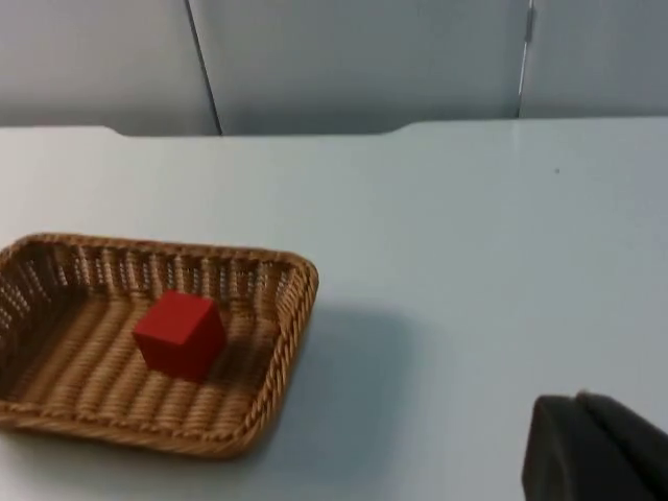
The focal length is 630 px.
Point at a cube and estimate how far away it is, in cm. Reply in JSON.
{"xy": [180, 332], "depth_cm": 50.4}
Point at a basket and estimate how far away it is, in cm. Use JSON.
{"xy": [297, 303], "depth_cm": 50.1}
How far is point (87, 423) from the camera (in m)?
0.450
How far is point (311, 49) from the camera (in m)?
0.806
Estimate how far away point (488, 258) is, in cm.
60.9
